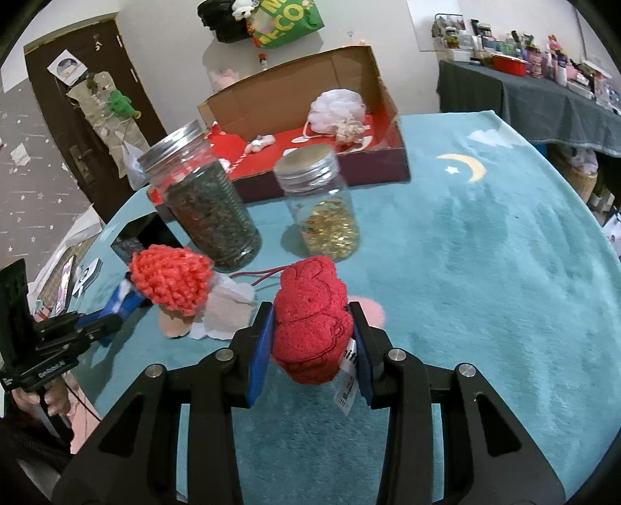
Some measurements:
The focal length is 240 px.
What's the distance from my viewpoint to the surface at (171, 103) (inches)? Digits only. 49.5
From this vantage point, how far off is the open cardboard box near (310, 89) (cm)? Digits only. 38.2
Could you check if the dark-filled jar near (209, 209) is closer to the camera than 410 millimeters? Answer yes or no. Yes.
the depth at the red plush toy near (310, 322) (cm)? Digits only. 9.9
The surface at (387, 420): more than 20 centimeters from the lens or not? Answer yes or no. No.
